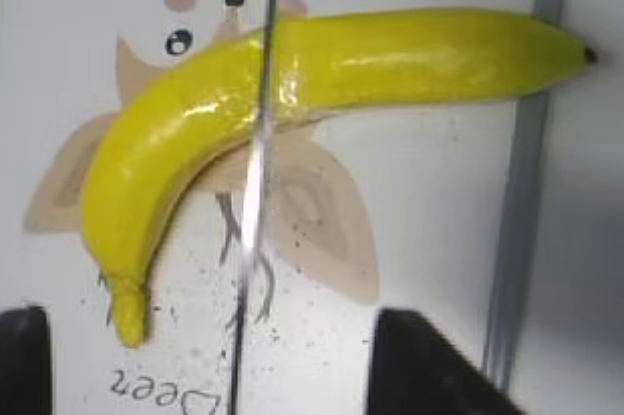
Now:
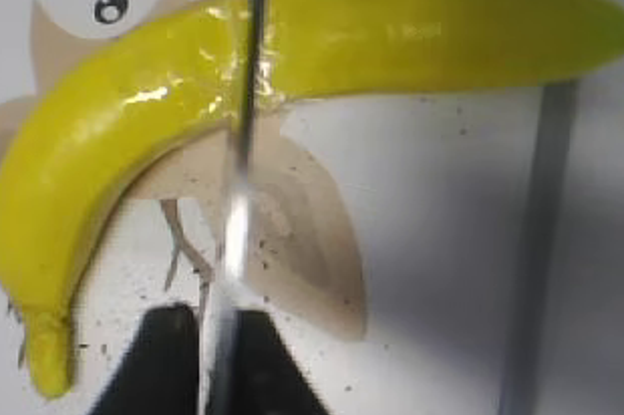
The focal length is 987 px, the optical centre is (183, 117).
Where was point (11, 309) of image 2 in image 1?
[101, 279]
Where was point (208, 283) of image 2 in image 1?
[254, 259]
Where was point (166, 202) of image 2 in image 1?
[221, 194]
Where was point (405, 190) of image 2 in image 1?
[409, 183]
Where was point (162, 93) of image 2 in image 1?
[214, 106]
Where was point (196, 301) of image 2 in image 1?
[244, 273]
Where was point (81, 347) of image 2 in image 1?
[155, 309]
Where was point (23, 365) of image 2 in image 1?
[110, 323]
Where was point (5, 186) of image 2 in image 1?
[96, 180]
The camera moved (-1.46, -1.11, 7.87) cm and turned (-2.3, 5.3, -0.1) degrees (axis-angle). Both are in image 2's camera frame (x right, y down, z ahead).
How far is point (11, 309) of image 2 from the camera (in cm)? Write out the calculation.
Match in image 1: (101, 279)
Lens distortion: small
Without the rotation = (101, 279) rotated by (2.3, -5.3, 0.1) degrees = (9, 240)
Parallax in y = 240 − 309 = -69 px
Pixels from centre = 240 − 117 = 123 px
Depth = (focal length × move down − pixels from centre × move ahead) / parallax = (987 × (-1.11) − 123 × 7.87) / (-69) = (-1095.57 − 968.01) / (-69) = -2063.58 / (-69) = 29.9 cm
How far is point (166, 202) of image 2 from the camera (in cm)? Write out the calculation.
Match in image 1: (221, 194)
Lens distortion: small
Without the rotation = (221, 194) rotated by (2.3, -5.3, 0.1) degrees = (130, 154)
Parallax in y = 154 − 202 = -48 px
Pixels from centre = 154 − 117 = 37 px
Depth = (focal length × move down − pixels from centre × move ahead) / parallax = (987 × (-1.11) − 37 × 7.87) / (-48) = (-1095.57 − 291.19) / (-48) = -1386.76 / (-48) = 28.9 cm
